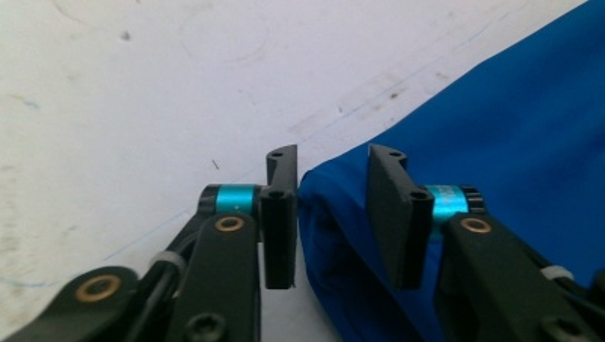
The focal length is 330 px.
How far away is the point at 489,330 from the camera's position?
0.174ft

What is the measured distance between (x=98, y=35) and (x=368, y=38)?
15.2cm

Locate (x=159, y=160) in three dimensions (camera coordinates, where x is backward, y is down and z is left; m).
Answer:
(-0.144, -0.005, 0.063)

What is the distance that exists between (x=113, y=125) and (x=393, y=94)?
0.448 ft

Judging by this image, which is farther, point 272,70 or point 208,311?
point 272,70

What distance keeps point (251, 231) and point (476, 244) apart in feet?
0.152

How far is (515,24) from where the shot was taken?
0.656 ft

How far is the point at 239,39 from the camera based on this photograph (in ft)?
0.604

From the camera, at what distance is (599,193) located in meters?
0.128

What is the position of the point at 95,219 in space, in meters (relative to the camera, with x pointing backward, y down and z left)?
(-0.130, 0.019, 0.082)

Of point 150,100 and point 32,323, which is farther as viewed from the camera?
point 150,100

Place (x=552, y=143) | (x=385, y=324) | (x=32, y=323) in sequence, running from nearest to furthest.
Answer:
(x=32, y=323)
(x=385, y=324)
(x=552, y=143)

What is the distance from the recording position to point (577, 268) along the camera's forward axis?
10.9 centimetres

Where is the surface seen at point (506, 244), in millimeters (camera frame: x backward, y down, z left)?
(-66, 15, -41)

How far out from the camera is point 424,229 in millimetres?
78

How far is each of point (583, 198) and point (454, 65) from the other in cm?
9.1

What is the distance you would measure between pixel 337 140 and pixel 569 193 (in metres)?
0.096

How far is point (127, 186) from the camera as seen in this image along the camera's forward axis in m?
0.138

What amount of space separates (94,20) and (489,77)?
220 mm

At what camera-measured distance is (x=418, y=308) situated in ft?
0.297

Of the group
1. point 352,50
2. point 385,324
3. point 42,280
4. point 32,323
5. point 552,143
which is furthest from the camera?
point 352,50

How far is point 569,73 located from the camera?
170 mm
